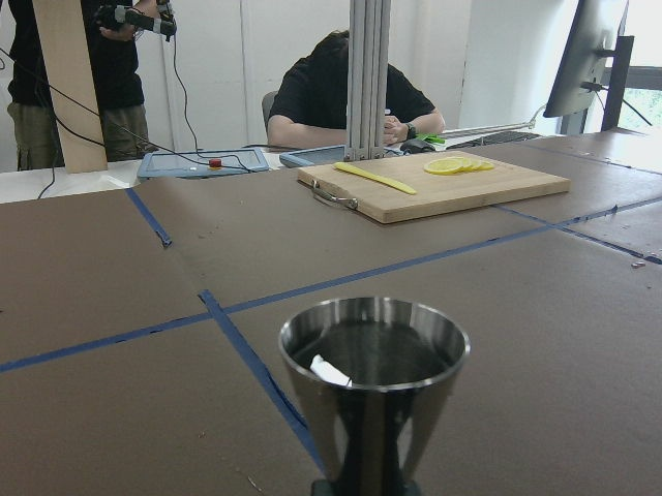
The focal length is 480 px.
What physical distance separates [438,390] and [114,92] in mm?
1571

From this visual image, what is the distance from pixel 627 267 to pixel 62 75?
118.3 centimetres

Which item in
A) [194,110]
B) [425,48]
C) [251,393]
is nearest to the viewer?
[251,393]

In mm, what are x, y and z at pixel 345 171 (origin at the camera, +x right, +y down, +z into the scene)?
(21, -118, 712)

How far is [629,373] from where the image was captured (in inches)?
12.03

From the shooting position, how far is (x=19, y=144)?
1.463 meters

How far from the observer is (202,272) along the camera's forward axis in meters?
0.436

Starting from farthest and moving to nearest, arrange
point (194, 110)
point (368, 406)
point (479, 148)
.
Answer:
point (194, 110)
point (479, 148)
point (368, 406)

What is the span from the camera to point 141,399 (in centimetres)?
27.9

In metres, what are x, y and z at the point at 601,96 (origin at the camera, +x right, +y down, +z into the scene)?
(0.785, -0.449, 1.395)

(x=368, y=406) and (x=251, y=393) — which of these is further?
(x=251, y=393)

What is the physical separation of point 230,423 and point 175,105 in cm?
249.8

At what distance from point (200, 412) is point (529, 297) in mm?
276

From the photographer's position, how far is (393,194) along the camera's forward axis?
61.0 cm

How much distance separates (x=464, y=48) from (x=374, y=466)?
2.694 m

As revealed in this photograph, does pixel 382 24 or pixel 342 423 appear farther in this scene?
pixel 382 24

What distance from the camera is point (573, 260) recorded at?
1.544 ft

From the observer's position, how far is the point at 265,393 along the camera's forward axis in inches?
11.20

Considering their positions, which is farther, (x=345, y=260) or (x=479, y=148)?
(x=479, y=148)

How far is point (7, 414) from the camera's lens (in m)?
0.265

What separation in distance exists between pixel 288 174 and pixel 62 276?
412 mm

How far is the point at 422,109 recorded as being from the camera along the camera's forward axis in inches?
67.15

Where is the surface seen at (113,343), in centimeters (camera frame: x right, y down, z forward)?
(-15.0, 6.4, 33.1)
